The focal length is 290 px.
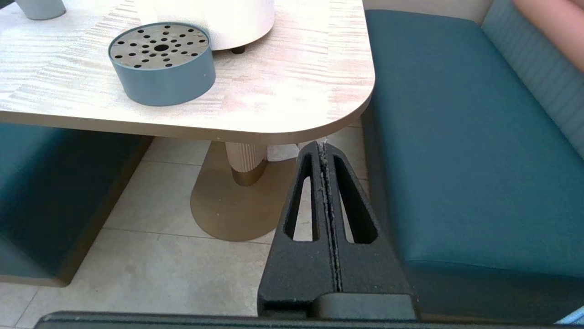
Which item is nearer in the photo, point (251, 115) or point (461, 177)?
point (251, 115)

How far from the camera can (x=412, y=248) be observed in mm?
599

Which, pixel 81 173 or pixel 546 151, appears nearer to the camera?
pixel 546 151

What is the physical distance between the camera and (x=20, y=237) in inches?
27.74

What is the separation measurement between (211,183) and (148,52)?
87.9cm

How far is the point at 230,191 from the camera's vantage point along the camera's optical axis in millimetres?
1172

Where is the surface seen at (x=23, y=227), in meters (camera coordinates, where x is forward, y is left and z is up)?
(0.712, 0.658, -0.153)

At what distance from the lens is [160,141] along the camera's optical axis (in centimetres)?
134.1

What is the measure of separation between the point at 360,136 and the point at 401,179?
2.195 feet

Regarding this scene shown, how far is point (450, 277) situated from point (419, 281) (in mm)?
65

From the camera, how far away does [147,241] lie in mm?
1027

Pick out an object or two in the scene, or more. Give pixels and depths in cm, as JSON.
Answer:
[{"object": "drip tray", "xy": [162, 61], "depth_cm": 34.1}]

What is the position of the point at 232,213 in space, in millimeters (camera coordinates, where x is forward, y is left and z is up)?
(1109, 226, -180)

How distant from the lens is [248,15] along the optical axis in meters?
0.412

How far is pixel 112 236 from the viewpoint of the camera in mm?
1033

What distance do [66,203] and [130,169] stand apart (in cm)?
34.2

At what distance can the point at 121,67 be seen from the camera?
33.2cm

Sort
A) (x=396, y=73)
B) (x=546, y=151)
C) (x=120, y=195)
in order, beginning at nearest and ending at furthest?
(x=546, y=151) < (x=396, y=73) < (x=120, y=195)
